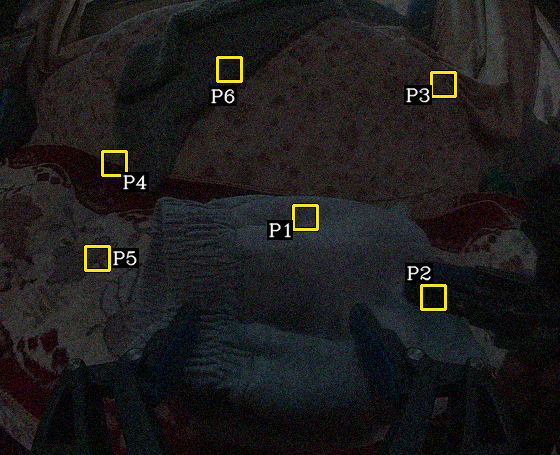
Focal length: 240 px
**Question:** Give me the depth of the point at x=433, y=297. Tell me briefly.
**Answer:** About 110 millimetres.

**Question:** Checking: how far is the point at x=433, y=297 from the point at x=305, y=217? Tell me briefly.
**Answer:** About 102 millimetres apart.

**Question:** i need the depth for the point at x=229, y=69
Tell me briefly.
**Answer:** Estimated at 412 millimetres.

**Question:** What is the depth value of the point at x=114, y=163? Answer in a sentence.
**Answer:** It's 413 millimetres away.

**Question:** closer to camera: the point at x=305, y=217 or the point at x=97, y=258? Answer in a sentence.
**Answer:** The point at x=305, y=217 is nearer.

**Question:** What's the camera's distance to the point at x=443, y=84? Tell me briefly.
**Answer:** Estimated at 497 millimetres.

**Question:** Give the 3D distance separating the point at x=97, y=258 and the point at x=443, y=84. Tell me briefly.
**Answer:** About 953 millimetres.

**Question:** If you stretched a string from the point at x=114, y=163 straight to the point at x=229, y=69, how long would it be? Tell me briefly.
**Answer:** Roughly 324 millimetres.

